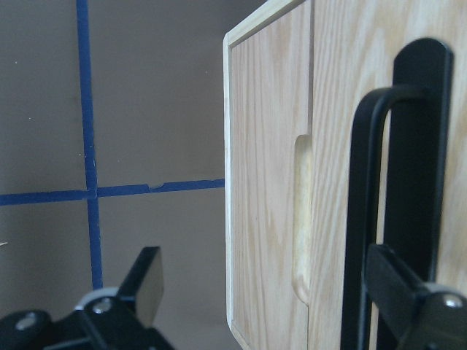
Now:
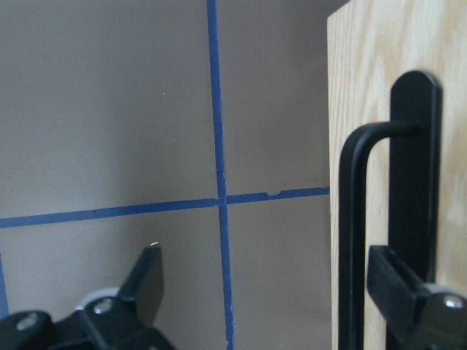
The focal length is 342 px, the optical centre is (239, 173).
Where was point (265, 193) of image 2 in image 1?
[146, 185]
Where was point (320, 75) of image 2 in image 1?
[210, 57]
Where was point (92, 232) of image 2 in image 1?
out of view
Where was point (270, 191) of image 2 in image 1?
[151, 183]
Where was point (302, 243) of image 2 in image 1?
[188, 241]
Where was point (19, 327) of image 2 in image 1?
on the gripper
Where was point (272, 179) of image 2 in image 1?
[154, 169]
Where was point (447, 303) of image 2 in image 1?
on the gripper
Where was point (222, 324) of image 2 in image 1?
hidden
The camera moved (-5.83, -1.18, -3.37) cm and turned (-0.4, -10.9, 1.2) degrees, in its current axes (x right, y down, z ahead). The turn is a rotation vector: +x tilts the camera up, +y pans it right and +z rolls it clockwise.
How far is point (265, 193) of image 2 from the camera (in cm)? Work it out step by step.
Match in image 1: (146, 185)
Lens distortion: small
Corrected for the turn = (146, 185) rotated by (0.4, 10.9, -1.2) degrees = (213, 183)
Disparity in x = 213 - 265 = -52 px
Pixels from centre = 213 - 239 = -26 px
Depth = (focal length * move right - pixels from centre * move ahead) / disparity = (342 * (-5.83) - (-26) * (-3.37)) / (-52) = (-1993.86 - 87.62) / (-52) = -2081.48 / (-52) = 40.0 cm
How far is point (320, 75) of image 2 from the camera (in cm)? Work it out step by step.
Match in image 1: (210, 57)
Lens distortion: small
Corrected for the turn = (210, 57) rotated by (0.4, 10.9, -1.2) degrees = (273, 54)
Disparity in x = 273 - 320 = -47 px
Pixels from centre = 273 - 239 = 34 px
Depth = (focal length * move right - pixels from centre * move ahead) / disparity = (342 * (-5.83) - 34 * (-3.37)) / (-47) = (-1993.86 - (-114.58)) / (-47) = -1879.28 / (-47) = 40.0 cm
